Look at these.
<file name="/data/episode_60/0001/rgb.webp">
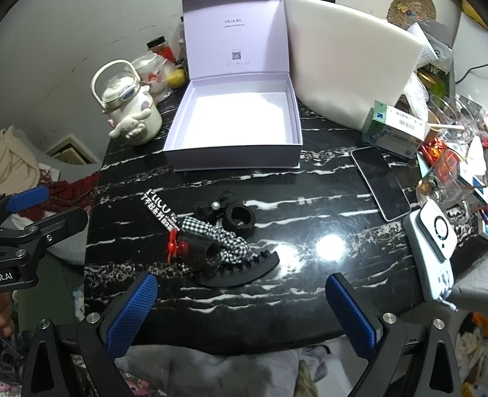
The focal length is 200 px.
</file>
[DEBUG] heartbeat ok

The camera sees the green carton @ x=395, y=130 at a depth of 27.7 cm.
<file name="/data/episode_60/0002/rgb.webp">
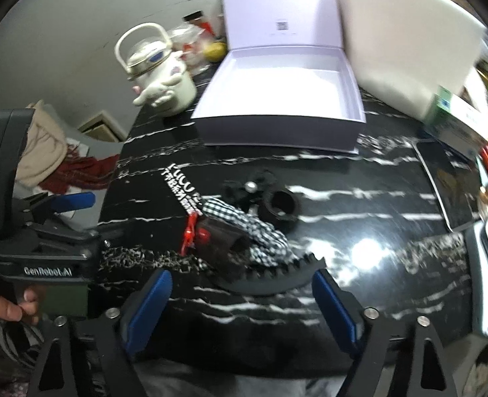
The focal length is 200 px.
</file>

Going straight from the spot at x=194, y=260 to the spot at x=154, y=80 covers 29.2 cm.
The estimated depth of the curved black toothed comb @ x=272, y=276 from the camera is 19.3 cm.
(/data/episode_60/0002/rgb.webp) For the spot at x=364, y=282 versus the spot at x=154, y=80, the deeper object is the spot at x=154, y=80.
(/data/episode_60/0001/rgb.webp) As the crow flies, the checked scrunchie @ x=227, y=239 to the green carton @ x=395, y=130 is 34.1 cm.
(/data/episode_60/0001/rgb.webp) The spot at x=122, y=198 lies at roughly 35.4 cm from the camera.
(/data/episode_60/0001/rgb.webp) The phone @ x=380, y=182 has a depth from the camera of 30.2 cm.
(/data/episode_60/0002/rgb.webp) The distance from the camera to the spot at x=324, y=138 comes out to 24.0 cm.
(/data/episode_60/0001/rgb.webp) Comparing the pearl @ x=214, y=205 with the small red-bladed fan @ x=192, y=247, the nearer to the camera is the small red-bladed fan.
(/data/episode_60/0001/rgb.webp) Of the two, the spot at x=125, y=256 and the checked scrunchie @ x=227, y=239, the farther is the spot at x=125, y=256.
